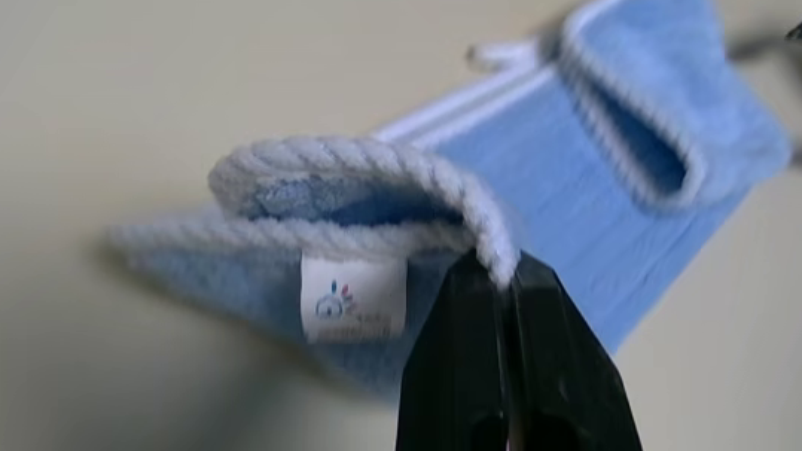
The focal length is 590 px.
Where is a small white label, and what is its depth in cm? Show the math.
Position in the image: (354, 298)
Edges: (301, 299), (405, 303)
Size in pixels = √((405 - 301)² + (303 - 299)²) = 104 px
Physical size ≈ 2.2 cm
Distance from the camera = focal length × physical size / size in pixels = 590 × 2.2 / 104 = 12.5 cm
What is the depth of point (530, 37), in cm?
26.1
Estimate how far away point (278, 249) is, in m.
0.129
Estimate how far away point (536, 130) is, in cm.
24.8
